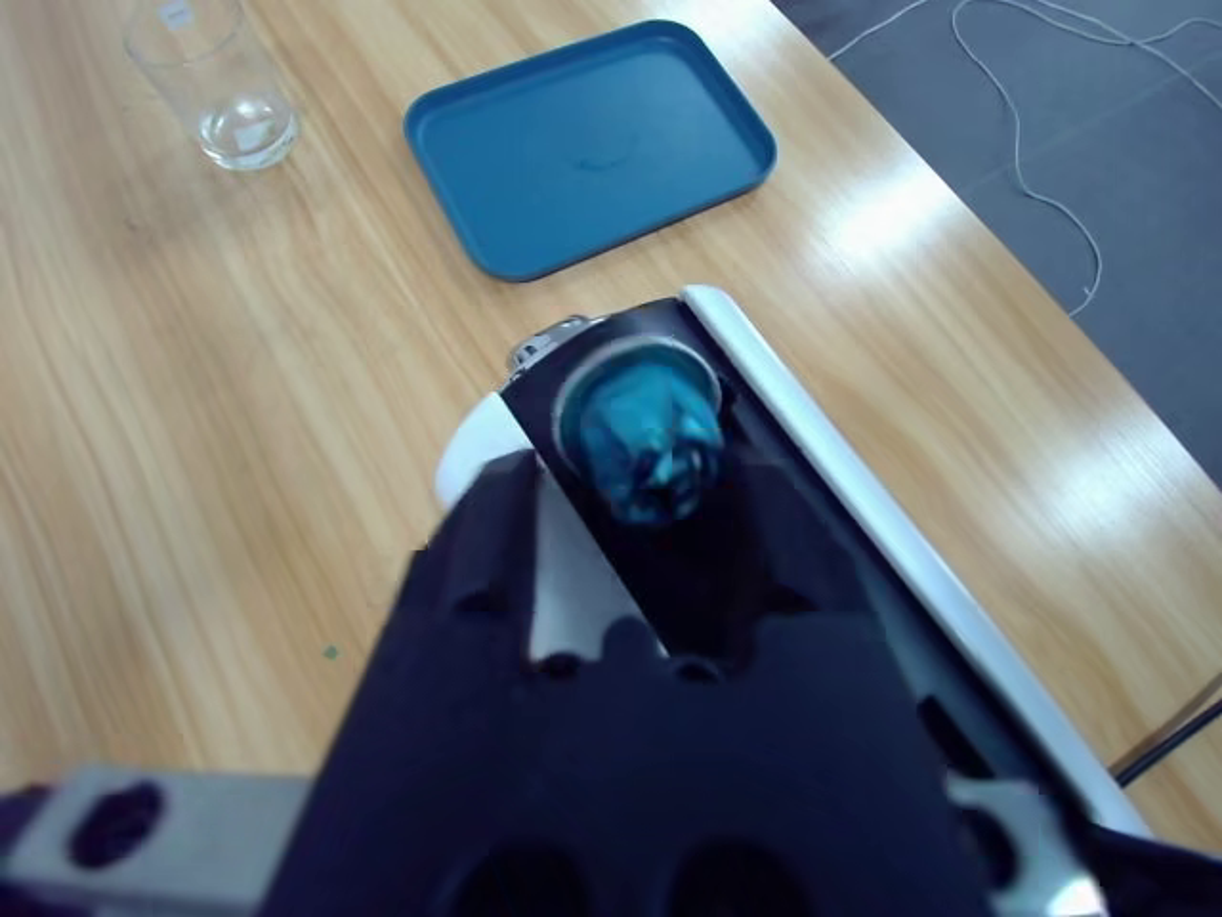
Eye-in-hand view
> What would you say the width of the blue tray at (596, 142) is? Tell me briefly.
Looks like 23.8 cm.
